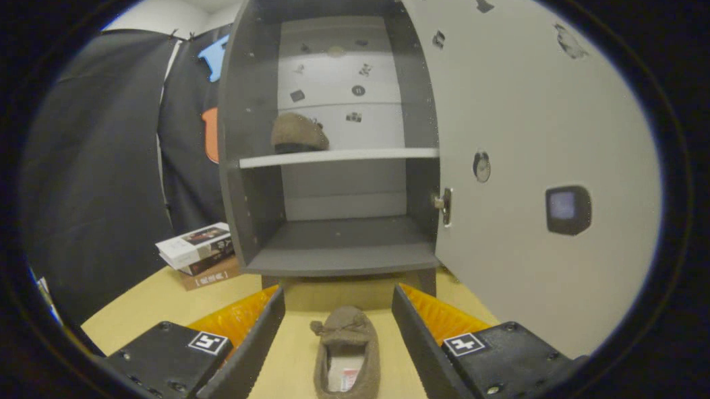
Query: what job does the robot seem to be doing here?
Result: putting shoes in a cabinet
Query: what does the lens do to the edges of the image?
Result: fisheye distortion with dark corners
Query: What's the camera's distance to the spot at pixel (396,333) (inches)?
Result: approx. 5 inches
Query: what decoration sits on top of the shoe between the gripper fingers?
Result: bow
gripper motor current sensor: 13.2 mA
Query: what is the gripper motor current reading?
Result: the gripper motor current reads 13.2 mA.
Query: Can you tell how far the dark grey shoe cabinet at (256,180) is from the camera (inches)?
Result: approx. 7 inches
